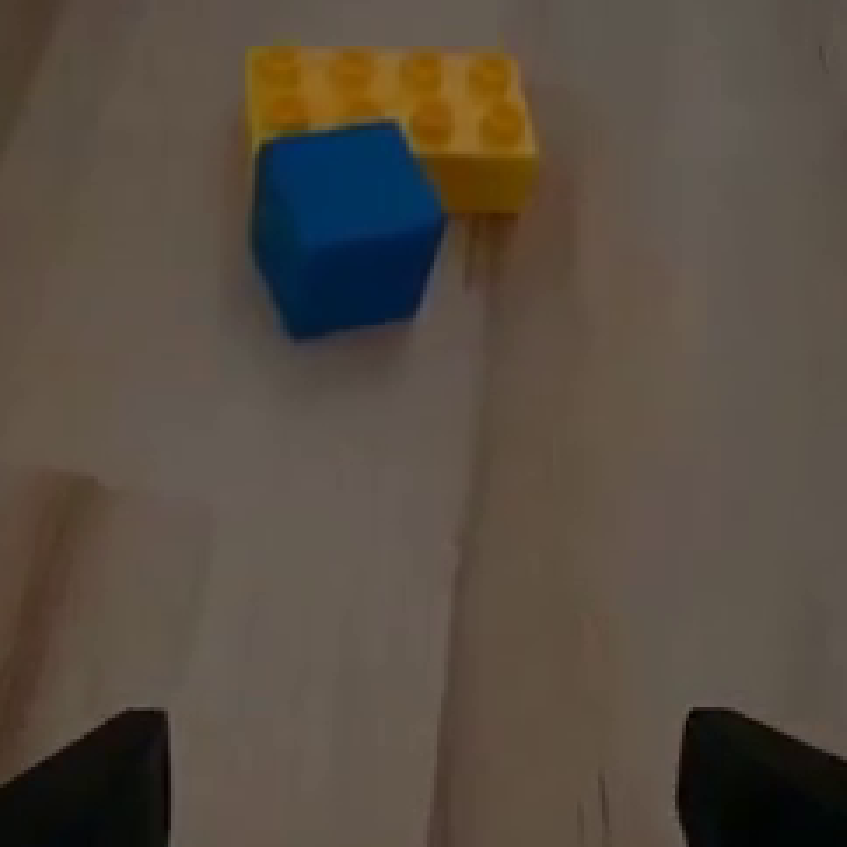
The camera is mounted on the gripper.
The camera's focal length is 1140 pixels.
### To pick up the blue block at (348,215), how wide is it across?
0.041 meters

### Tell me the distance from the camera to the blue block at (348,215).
0.220 meters

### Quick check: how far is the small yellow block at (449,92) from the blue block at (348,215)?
0.055 meters

